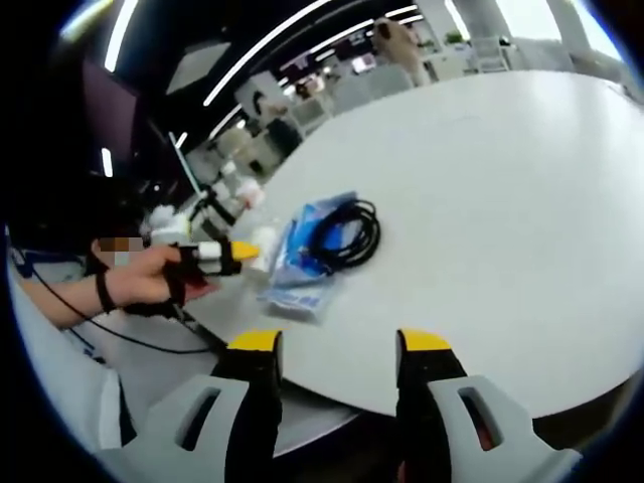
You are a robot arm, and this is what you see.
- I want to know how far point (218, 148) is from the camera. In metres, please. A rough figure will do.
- I'd estimate 4.13 m.
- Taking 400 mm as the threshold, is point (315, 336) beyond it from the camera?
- no
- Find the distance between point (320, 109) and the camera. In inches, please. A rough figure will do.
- Estimated at 92 in.
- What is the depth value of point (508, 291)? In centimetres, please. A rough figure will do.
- Its depth is about 14 cm.
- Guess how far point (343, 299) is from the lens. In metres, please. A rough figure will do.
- It's roughly 0.25 m from the lens.
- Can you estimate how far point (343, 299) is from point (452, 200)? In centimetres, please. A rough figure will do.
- I'd say 19 cm.
